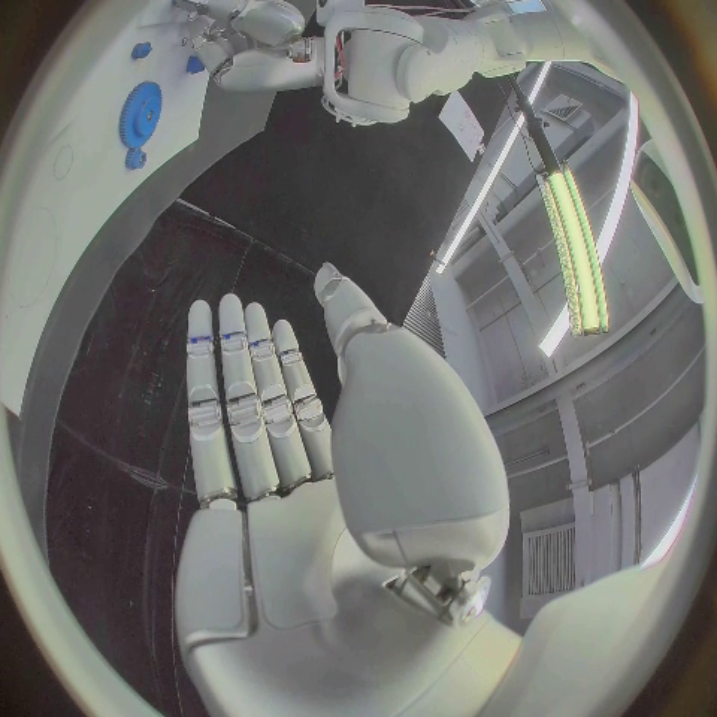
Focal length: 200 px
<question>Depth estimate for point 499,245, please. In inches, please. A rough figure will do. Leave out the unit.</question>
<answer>76</answer>
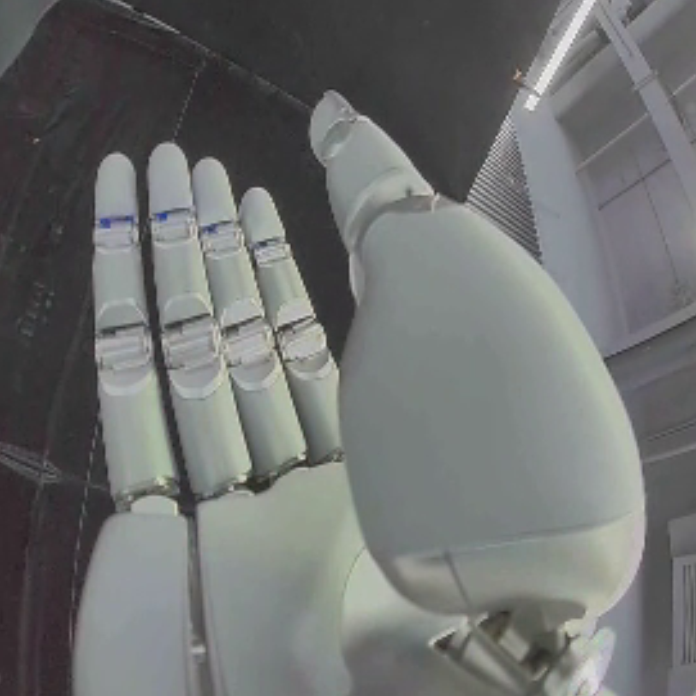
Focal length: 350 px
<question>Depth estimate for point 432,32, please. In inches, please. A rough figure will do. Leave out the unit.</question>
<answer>32</answer>
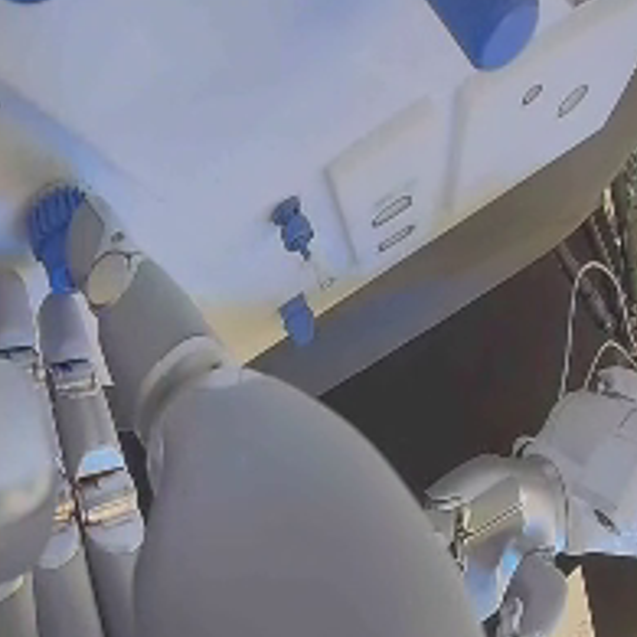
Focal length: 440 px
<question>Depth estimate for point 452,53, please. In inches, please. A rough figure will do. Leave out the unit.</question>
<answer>6</answer>
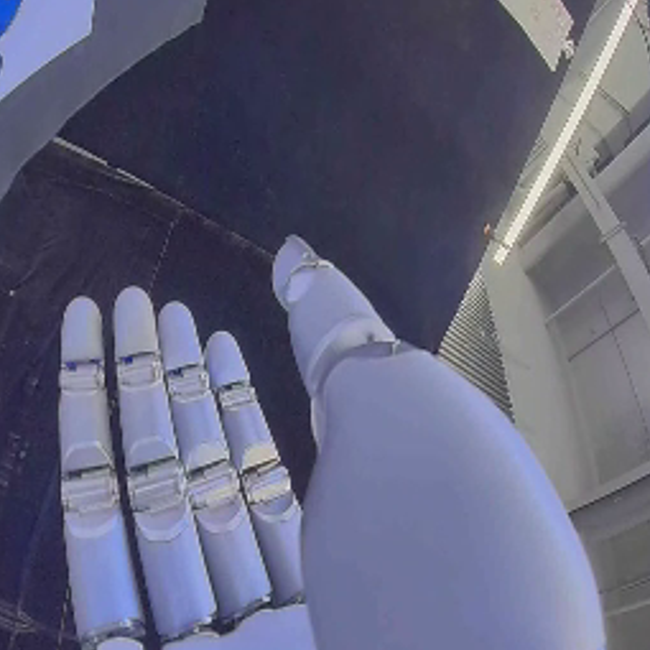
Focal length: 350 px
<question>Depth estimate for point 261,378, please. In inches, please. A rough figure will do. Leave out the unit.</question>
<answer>33</answer>
